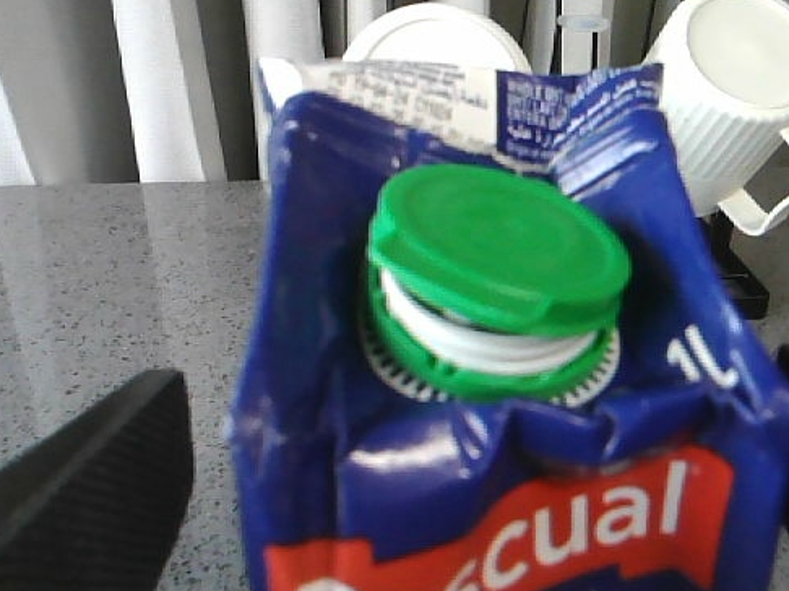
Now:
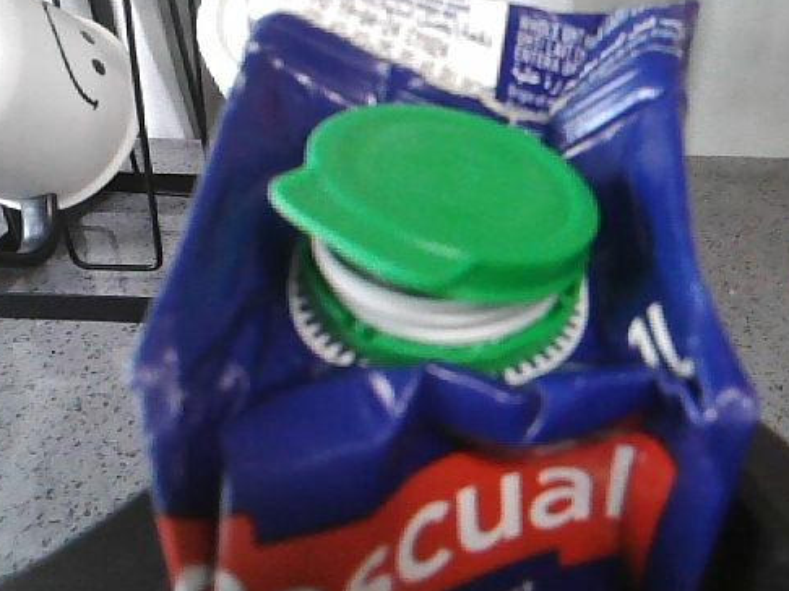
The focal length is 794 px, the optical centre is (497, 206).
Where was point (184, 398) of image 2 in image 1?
on the gripper
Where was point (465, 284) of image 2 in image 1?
moved
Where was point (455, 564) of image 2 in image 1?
moved
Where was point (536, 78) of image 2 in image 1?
moved
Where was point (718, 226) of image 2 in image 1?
out of view
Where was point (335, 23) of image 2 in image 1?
moved
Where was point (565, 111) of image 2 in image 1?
moved
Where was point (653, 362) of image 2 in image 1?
on the gripper
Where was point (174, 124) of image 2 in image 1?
hidden
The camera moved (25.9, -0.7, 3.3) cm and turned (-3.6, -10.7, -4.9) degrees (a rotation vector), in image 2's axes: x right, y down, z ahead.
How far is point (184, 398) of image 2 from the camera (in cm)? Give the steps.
Same point in image 1: it moves with the camera, so can't triangulate
Depth ≈ 6.0 cm
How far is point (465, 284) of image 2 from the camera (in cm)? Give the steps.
Same point in image 1: it moved, so can't triangulate
Depth ≈ 7.2 cm
